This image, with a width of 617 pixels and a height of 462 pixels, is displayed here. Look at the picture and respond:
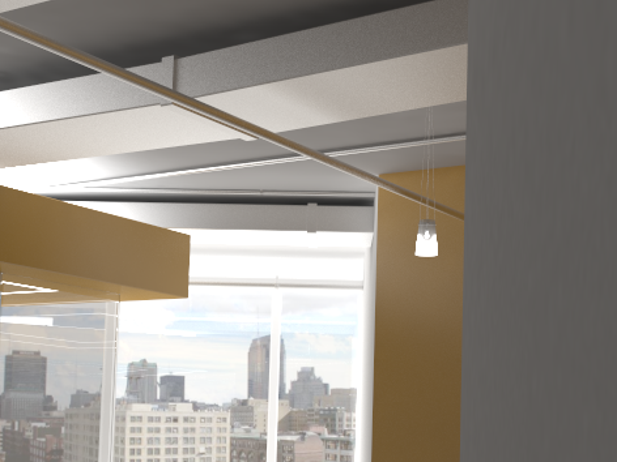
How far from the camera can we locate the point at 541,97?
2325mm

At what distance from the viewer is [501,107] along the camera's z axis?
9.53 ft

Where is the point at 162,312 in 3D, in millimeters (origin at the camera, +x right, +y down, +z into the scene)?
(-2516, 1407, 19870)

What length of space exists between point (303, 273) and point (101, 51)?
11.2m

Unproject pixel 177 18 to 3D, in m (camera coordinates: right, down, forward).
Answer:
(-0.86, -1.38, 7.65)

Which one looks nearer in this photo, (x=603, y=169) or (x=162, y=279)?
(x=603, y=169)

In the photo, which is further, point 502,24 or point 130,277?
point 130,277

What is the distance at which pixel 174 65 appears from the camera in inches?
308

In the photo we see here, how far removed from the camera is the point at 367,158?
11.3 metres

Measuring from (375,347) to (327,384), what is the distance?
8102 millimetres

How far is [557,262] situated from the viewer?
2087mm

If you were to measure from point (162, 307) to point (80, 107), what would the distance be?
1190cm

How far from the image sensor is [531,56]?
2.47 m

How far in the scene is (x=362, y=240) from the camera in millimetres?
13563

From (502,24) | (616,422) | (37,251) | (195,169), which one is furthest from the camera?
(195,169)

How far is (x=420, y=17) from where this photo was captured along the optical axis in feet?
22.6

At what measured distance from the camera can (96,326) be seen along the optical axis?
474 inches

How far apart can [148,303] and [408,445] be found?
9467mm

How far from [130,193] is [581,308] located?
38.0 feet

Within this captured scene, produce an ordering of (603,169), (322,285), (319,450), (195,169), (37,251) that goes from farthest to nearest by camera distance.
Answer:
(319,450)
(322,285)
(195,169)
(37,251)
(603,169)

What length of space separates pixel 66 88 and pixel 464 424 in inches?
221

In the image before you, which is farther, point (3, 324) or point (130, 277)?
point (130, 277)

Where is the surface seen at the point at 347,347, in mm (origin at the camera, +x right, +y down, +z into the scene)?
(654, 1990, 19701)
